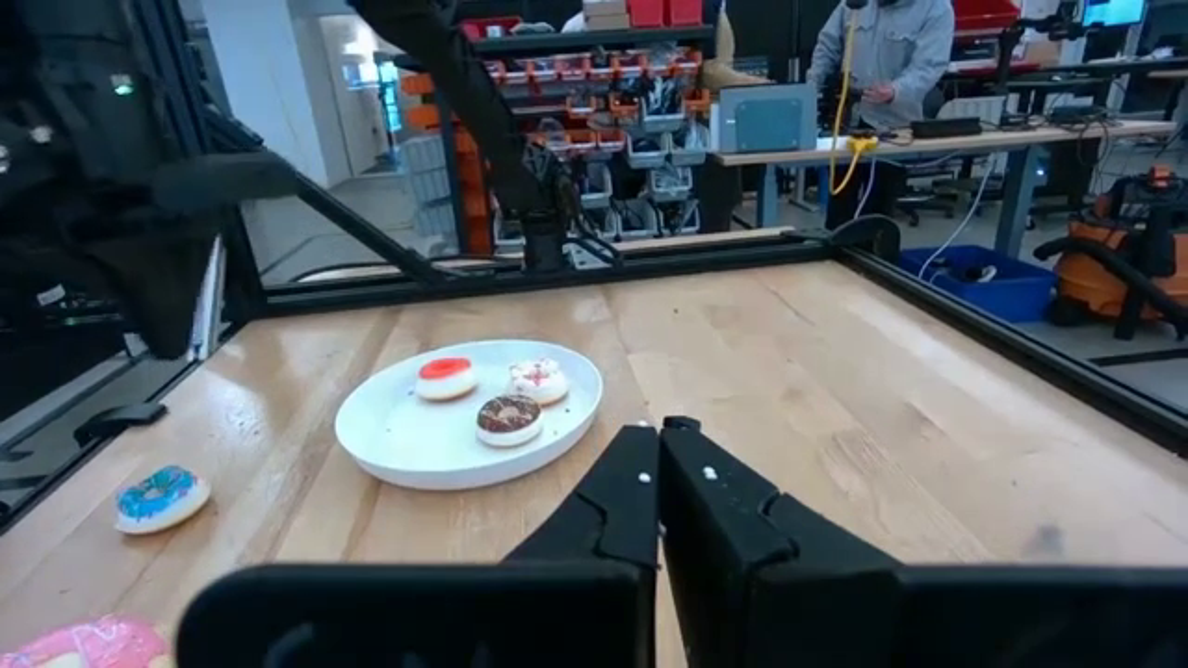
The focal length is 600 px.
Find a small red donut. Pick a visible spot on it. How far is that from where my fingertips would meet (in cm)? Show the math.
Where the fingertips would meet: pixel (655, 438), depth ≈ 10.9 cm
Small red donut: pixel (442, 372), depth ≈ 48.1 cm
Ahead = object depth - fingertip depth = 48.1 - 10.9 = 37.2 cm
Right of the fingertips ≈ -13.4 cm
Down from the fingertips ≈ 1.1 cm
Distance = √(ahead² + right² + down²) = √(37.2² + (-13.4)² + 1.1²) = 39.6 cm
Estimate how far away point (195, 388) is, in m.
0.545
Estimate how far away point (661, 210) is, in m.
2.349
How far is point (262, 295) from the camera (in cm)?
70.9
